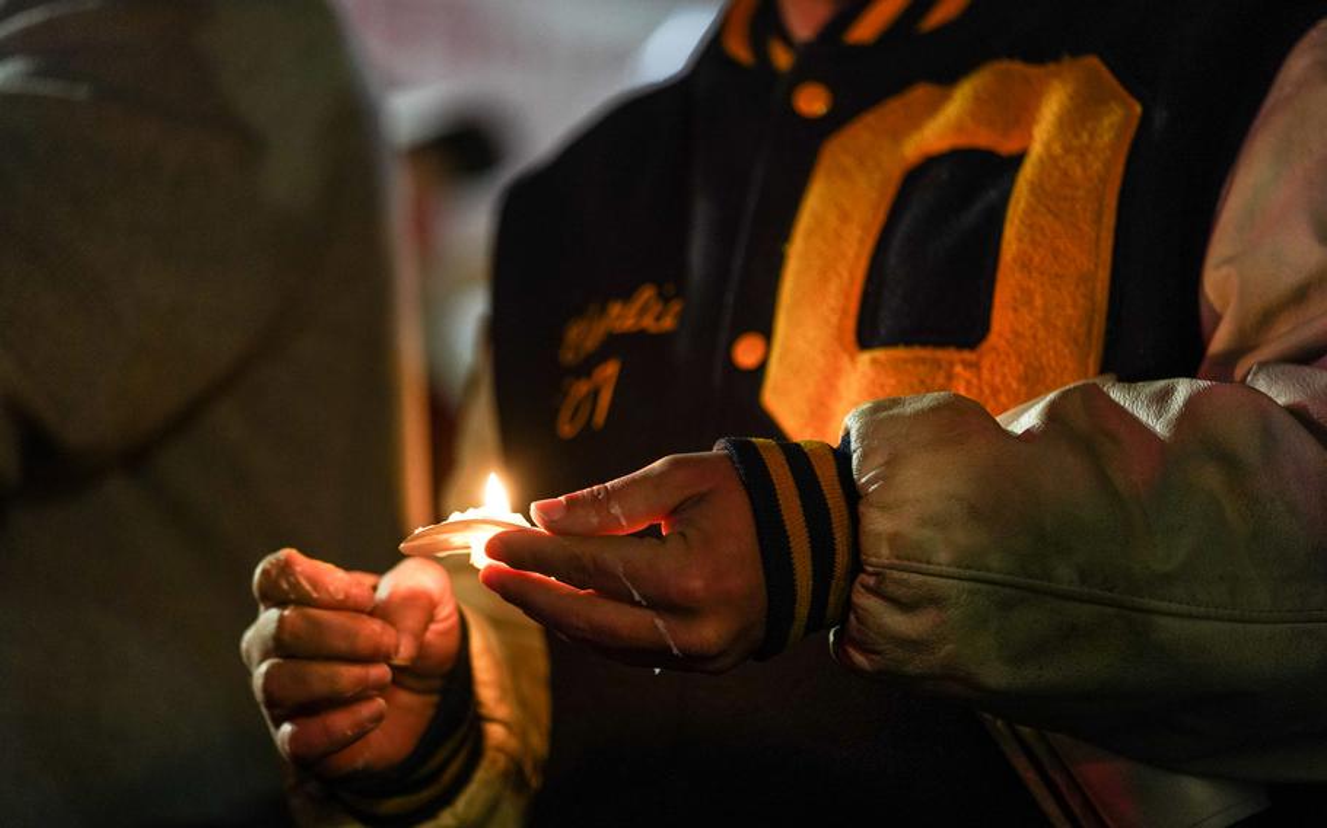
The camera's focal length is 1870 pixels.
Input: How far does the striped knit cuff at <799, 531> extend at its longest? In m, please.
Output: 0.100
